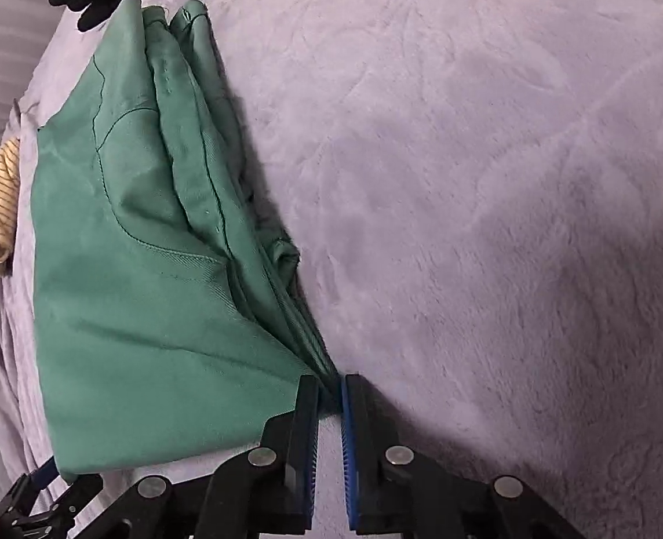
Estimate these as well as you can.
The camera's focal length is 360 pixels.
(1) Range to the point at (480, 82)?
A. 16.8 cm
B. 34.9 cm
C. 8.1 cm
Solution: C
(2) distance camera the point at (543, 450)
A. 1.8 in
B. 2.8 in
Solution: B
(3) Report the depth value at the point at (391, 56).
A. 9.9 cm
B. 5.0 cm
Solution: A
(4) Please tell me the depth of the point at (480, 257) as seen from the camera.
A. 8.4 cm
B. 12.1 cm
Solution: A
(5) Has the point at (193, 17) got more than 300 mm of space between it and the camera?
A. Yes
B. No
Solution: B
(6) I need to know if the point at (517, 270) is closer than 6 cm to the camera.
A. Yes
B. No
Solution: B
